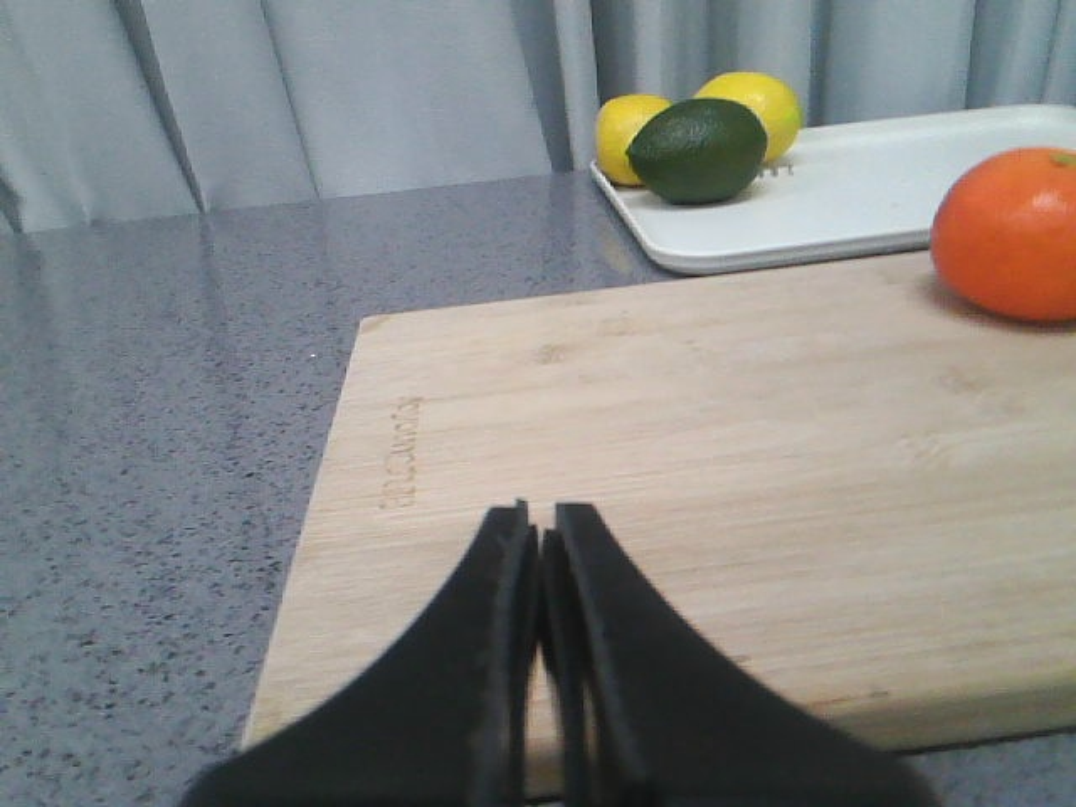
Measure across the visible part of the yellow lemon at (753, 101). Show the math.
True span ~ 7.0 cm
Edges: (723, 74), (795, 140)
Span in pixels = sqrt((795 - 723)**2 + (140 - 74)**2) = 98 px
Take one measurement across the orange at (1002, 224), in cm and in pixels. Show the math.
True span ~ 6.2 cm
Edges: (1002, 153), (1002, 315)
Span in pixels = 315 - 153 = 162 px
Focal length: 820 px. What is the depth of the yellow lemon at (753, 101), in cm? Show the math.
Depth = focal length * true span / span in pixels = 820 * 7.0 / 98 = 58.6 cm
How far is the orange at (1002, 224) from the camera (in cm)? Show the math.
Depth = focal length * true span / span in pixels = 820 * 6.2 / 162 = 31.4 cm
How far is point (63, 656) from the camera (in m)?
0.216
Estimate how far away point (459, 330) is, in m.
0.347
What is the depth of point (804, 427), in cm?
25.5
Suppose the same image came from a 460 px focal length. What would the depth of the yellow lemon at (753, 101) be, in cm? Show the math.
Depth = focal length * true span / span in pixels = 460 * 7.0 / 98 = 32.9 cm
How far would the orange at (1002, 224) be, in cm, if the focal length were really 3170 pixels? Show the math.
Depth = focal length * true span / span in pixels = 3170 * 6.2 / 162 = 121.3 cm
